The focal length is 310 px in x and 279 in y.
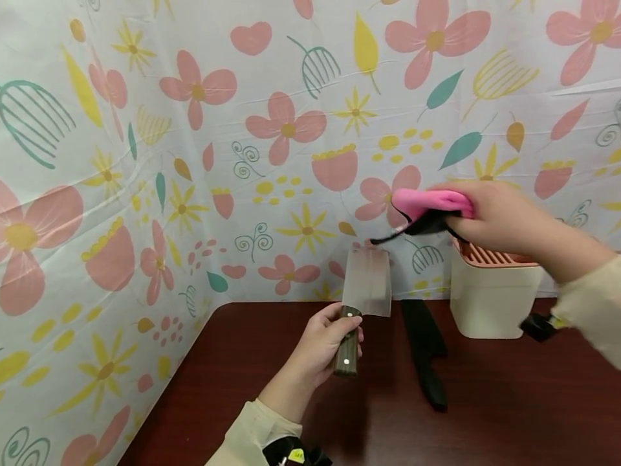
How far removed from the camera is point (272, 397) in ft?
1.287

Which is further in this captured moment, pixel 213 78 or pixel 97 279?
pixel 213 78

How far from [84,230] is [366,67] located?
0.475 meters

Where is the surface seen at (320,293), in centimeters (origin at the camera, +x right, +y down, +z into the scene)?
(2.7, 17.5, 79.6)

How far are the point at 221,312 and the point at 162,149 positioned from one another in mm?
473

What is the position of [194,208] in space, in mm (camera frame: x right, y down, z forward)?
(-263, -60, 695)

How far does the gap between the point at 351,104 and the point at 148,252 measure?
431 mm

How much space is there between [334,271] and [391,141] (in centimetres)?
35.7

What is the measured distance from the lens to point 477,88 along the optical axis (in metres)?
0.490

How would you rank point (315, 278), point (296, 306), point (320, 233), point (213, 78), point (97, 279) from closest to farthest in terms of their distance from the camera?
point (97, 279), point (213, 78), point (320, 233), point (315, 278), point (296, 306)

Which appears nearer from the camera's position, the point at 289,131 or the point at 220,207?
the point at 289,131

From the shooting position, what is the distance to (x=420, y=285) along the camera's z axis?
0.730 metres

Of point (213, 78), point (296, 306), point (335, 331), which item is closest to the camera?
point (335, 331)

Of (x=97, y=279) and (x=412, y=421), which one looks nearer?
(x=97, y=279)

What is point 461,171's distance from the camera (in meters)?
0.567

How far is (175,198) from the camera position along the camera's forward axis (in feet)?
2.135

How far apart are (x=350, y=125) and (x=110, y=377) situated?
1.840ft

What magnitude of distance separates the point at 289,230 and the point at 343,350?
0.343 metres

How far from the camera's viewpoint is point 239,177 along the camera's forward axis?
638mm

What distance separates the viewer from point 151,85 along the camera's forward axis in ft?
1.822

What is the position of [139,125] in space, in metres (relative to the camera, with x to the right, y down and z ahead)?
(-0.301, -0.210, 0.544)

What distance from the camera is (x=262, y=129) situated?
0.583 m

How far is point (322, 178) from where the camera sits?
607 millimetres
